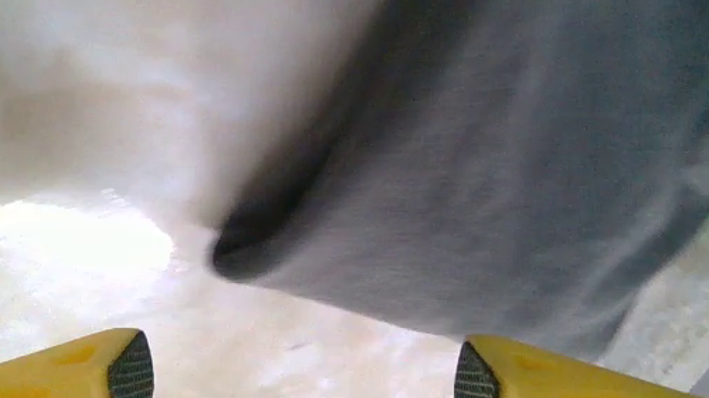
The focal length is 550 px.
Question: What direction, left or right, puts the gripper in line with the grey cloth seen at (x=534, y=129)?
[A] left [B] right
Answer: [B] right

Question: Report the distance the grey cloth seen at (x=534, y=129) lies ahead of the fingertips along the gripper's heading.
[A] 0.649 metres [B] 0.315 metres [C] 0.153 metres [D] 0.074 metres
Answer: [D] 0.074 metres

